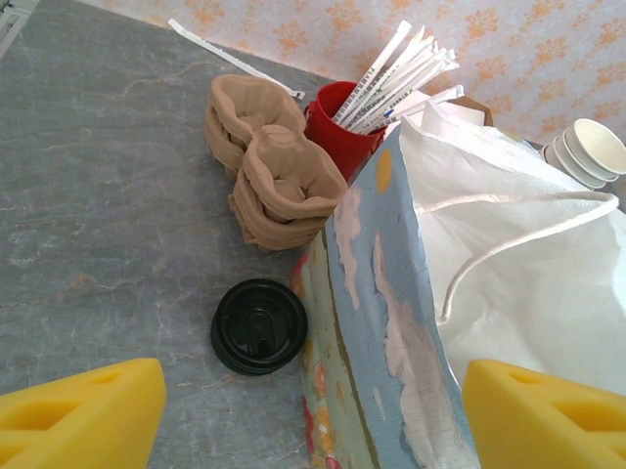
Q1. Looking at the picture, what's the actual width of the black lid, in inches? Format: JSON
A1. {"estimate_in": 3.7}

Q2. Range to the red bucket, in inches? Format: JSON
A2. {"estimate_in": 18.9}

Q3. How far does the black lid located at (259, 319) sit from the red bucket located at (348, 149), in inches? Format: JSON
A3. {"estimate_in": 9.3}

